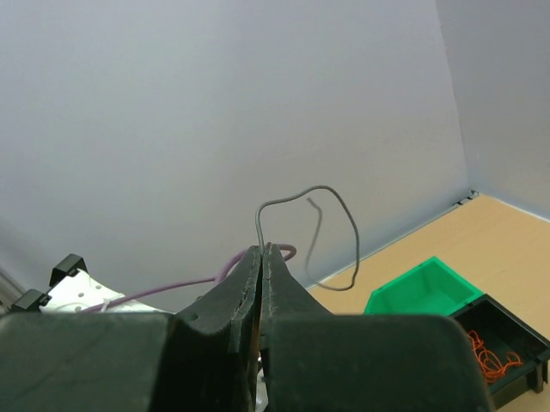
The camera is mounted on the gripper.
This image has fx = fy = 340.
Tell me if the point at x=45, y=205 is beyond 30 cm from the camera. Reply YES or NO. Answer: YES
Tell me how far it is between the point at x=45, y=205 and the point at x=103, y=394. (Unit: centimeters) Roughly is fine. Answer: 73
how far between the point at x=112, y=143 and the point at x=174, y=49
(Unit: centimeters) Roughly is fine. Answer: 20
So which is further, the point at x=103, y=394 or the point at x=59, y=135? Answer: point at x=59, y=135
What depth does the camera see the point at x=262, y=52 at (centimeters)? Roughly is fine. Answer: 63
Camera distance of the point at x=112, y=143 (centimeters)? Roughly is fine. Answer: 62
Can you tell how far the point at x=174, y=49 is from the camera (centimeters)? Roughly is fine. Answer: 59
Distance from the point at x=448, y=118 to the point at x=59, y=135 (centimeters)? Roughly is fine. Answer: 80
